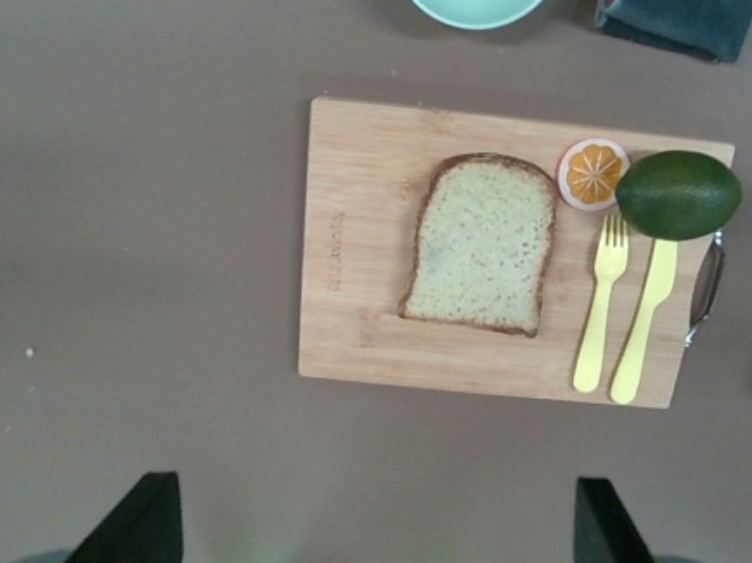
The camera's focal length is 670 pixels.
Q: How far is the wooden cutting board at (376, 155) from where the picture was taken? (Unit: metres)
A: 0.517
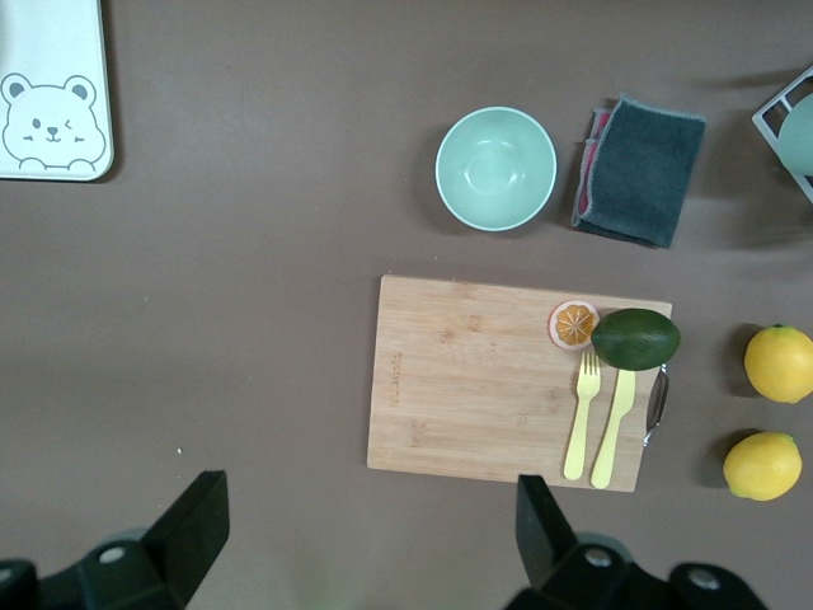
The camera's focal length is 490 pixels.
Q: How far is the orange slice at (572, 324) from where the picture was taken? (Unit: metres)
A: 0.549
